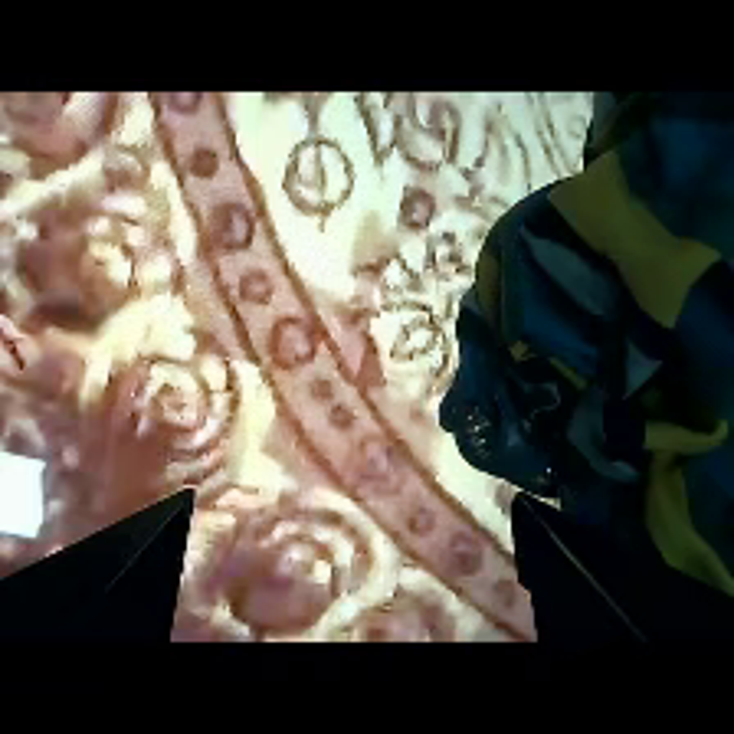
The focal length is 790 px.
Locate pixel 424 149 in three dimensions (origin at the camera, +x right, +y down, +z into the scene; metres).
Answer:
(0.034, -0.095, 0.324)

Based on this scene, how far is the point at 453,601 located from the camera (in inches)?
13.05

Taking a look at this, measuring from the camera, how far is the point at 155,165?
0.296 m

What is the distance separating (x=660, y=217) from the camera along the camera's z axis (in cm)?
25.2

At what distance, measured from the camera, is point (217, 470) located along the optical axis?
304mm

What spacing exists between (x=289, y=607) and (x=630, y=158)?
0.209 meters

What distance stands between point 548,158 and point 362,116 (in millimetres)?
84

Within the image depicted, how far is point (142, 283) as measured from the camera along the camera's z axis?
0.295 meters

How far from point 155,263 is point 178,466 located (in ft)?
0.254

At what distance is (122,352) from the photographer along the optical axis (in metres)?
0.294

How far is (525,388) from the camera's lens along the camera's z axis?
303mm

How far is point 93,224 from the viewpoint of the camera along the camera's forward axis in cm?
29.0

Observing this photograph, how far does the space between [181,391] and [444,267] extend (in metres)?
0.118

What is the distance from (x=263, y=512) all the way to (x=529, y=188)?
0.577ft

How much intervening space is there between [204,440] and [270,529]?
0.044 metres

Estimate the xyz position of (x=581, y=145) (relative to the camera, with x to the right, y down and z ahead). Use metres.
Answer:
(0.104, -0.102, 0.342)

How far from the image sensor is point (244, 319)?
1.004 feet

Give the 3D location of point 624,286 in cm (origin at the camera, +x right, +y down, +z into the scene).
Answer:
(9.4, -3.1, 26.4)
